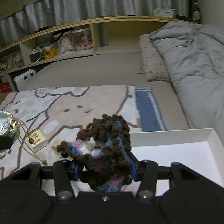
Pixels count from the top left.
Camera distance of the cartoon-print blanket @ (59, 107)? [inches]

Around 20.4 in.

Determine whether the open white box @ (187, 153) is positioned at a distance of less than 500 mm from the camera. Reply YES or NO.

YES

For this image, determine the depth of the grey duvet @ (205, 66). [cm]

The camera is 45.5 cm from the grey duvet @ (205, 66).

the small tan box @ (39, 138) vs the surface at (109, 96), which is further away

The surface at (109, 96), it's more distant.

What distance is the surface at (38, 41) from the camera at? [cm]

Estimated at 117.1 cm.

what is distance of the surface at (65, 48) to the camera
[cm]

Estimated at 108.3 cm.

